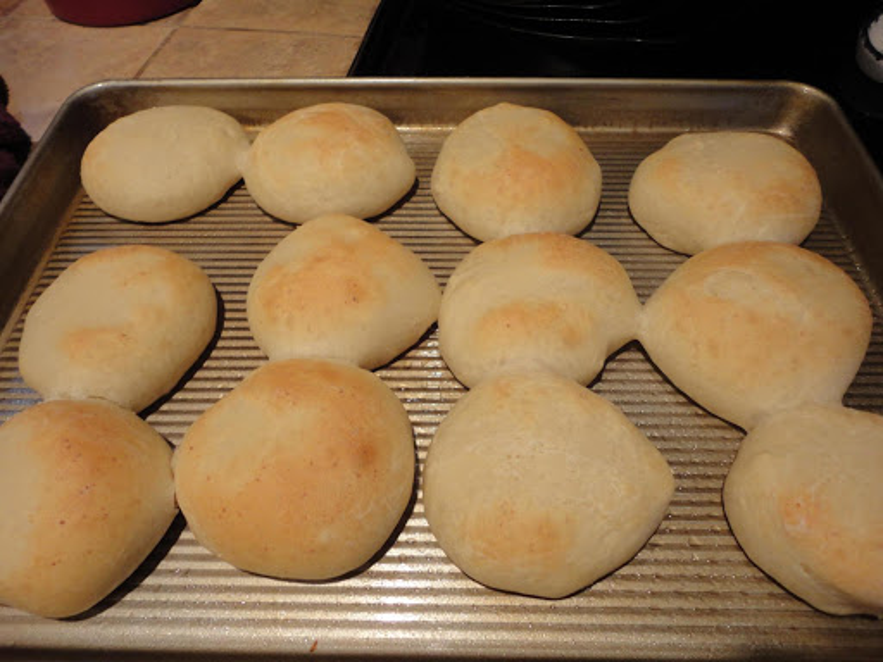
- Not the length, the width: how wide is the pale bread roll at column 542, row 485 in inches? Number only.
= 4.0
